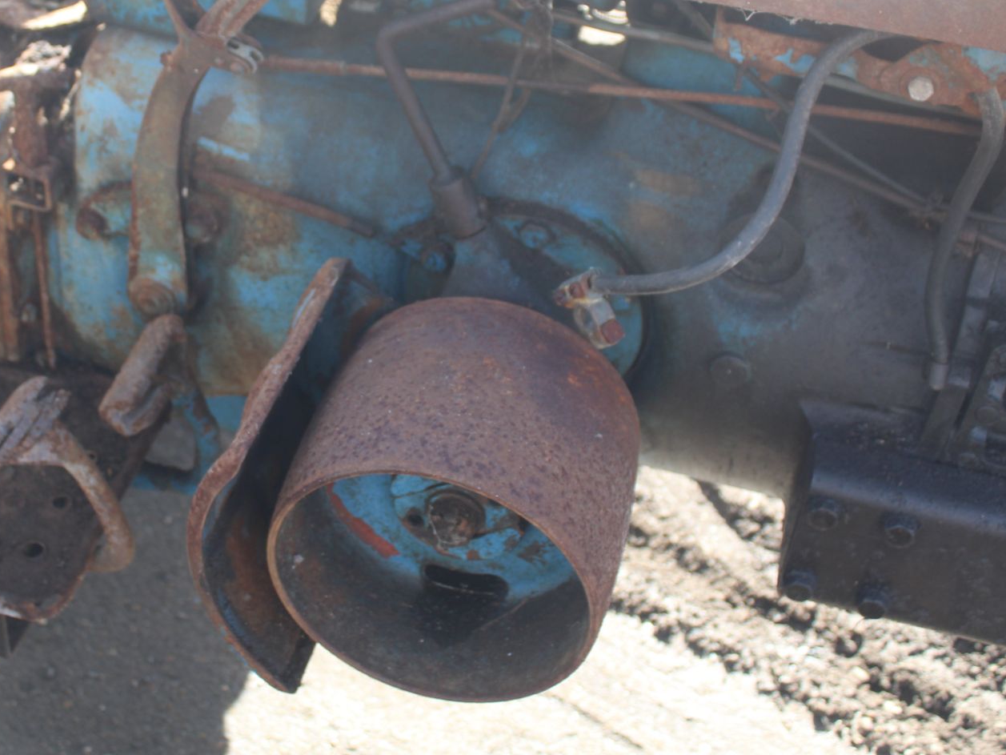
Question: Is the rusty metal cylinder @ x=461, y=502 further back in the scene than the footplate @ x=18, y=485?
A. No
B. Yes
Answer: A.

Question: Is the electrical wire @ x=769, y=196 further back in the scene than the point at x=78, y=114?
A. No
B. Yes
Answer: A.

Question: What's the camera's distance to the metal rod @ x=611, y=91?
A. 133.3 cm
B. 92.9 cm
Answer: A.

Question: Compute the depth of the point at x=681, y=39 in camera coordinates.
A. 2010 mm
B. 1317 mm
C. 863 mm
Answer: B.

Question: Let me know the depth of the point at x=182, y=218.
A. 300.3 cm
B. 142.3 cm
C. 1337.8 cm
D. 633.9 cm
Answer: B.

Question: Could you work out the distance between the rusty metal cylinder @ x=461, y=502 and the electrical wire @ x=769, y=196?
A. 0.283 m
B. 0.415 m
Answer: A.

